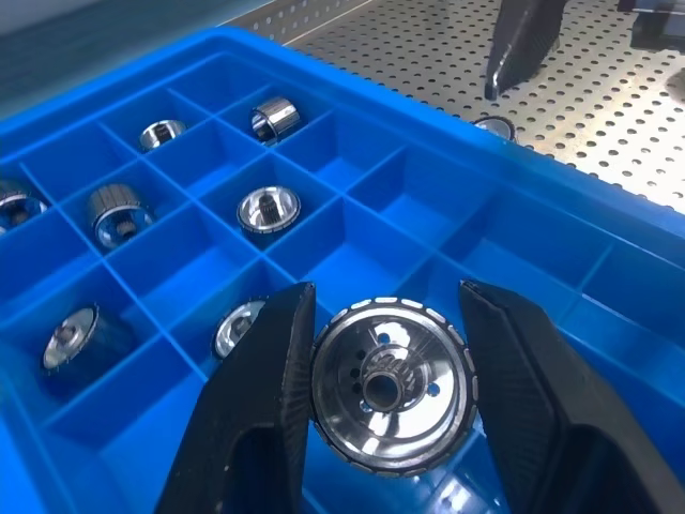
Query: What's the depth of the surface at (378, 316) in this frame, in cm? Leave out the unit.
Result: 10
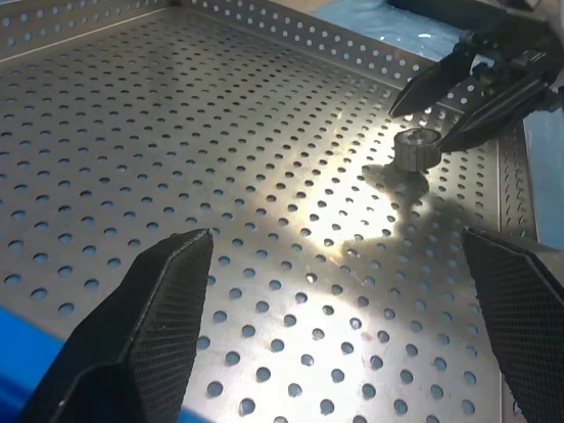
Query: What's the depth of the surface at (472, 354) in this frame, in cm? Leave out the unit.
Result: 19
